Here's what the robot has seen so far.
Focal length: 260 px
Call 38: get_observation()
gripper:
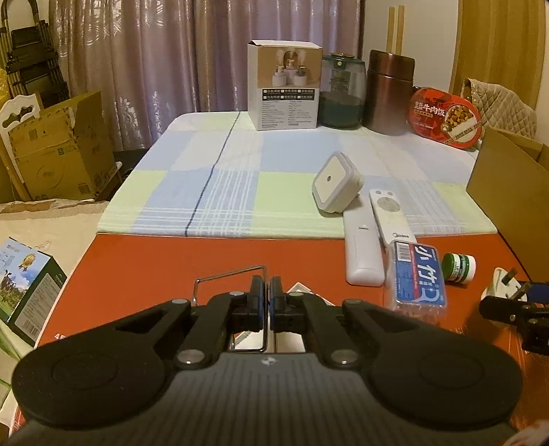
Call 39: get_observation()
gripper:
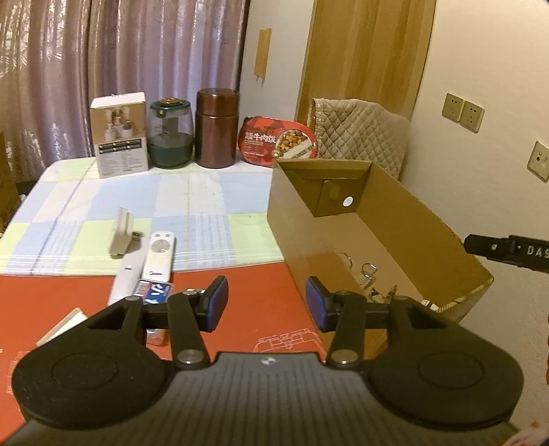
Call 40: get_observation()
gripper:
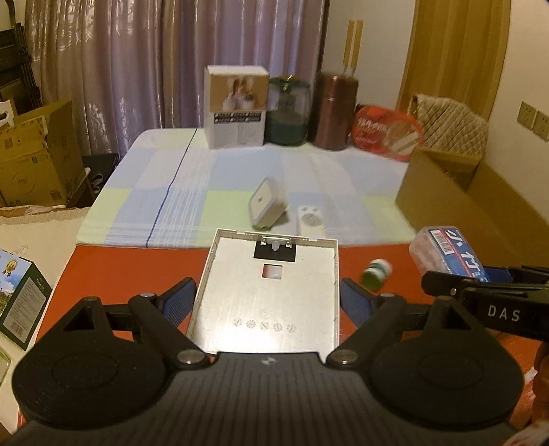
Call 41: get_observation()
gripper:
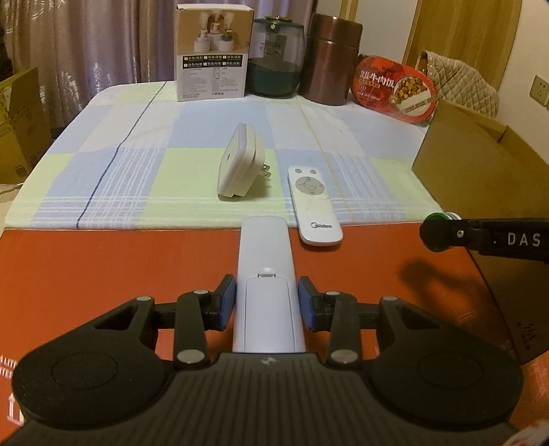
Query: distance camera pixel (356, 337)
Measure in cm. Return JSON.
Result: {"value_cm": 7.0}
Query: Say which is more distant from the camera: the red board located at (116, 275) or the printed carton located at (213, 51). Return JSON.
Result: {"value": "printed carton"}
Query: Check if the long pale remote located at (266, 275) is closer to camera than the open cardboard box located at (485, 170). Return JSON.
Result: {"value": true}
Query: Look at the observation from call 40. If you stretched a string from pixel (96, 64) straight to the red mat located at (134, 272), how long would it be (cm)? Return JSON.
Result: {"value_cm": 148.7}
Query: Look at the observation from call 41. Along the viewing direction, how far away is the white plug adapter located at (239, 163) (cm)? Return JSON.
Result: {"value_cm": 23.8}
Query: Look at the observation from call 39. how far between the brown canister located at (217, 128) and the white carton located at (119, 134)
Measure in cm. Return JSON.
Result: {"value_cm": 23.9}
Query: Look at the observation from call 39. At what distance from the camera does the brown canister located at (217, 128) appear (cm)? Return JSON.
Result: {"value_cm": 60.1}
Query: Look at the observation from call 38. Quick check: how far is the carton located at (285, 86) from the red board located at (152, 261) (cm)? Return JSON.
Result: {"value_cm": 40.6}
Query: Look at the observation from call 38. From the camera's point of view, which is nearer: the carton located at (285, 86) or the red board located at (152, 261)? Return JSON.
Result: {"value": "red board"}
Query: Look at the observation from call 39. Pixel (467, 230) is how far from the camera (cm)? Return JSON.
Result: {"value_cm": 72.4}
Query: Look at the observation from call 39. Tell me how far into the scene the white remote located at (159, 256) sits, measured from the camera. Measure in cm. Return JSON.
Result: {"value_cm": 37.8}
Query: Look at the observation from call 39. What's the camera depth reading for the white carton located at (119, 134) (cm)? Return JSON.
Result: {"value_cm": 50.4}
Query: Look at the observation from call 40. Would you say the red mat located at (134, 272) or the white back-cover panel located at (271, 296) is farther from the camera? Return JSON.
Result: {"value": "red mat"}
